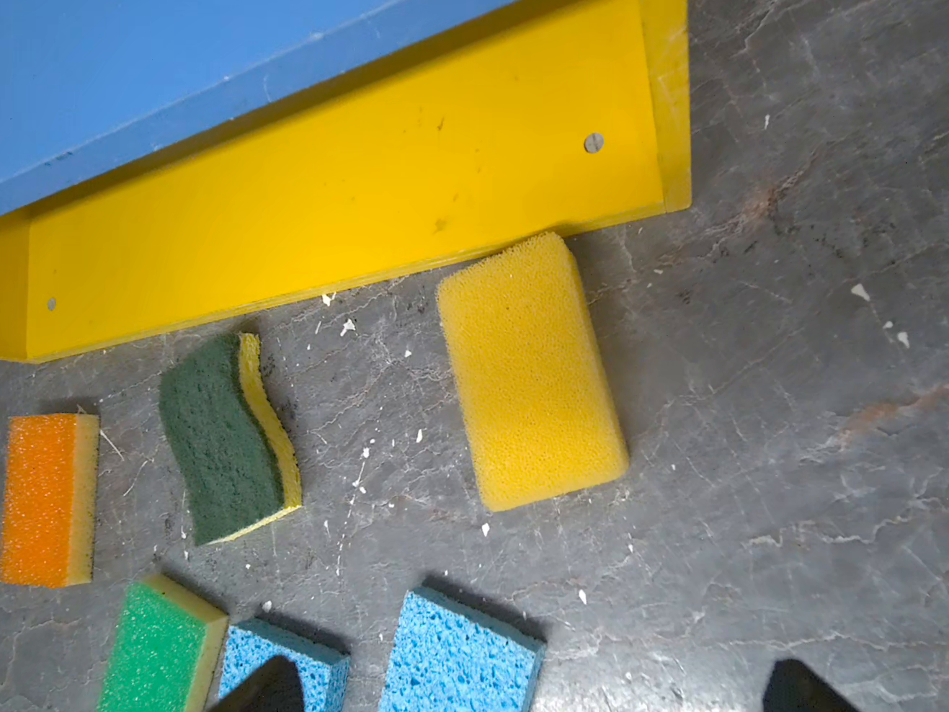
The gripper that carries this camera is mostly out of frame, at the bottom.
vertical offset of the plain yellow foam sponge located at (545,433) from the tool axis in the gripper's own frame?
In the tool frame, the vertical correction needed to align with the plain yellow foam sponge located at (545,433) is 0.9 in down.
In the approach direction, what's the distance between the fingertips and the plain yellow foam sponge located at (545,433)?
The remaining forward travel before the fingers are even with the plain yellow foam sponge located at (545,433) is 5.2 in.
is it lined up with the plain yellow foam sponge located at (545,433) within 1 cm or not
No
